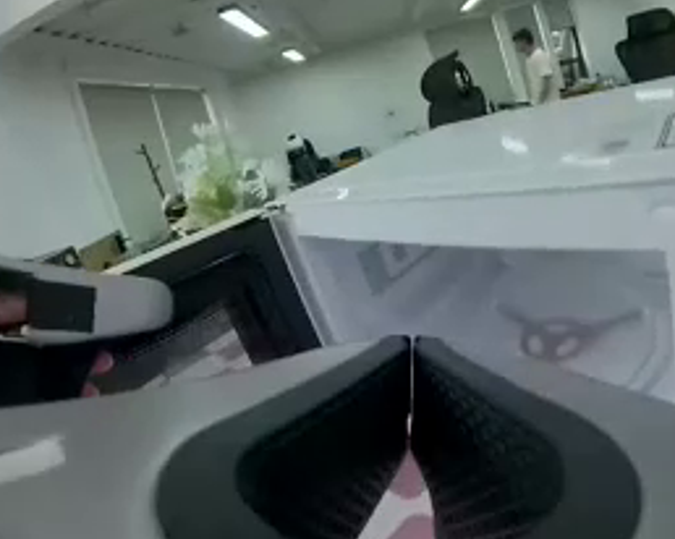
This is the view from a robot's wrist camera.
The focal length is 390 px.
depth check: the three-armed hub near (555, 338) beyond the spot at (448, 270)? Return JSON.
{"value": false}

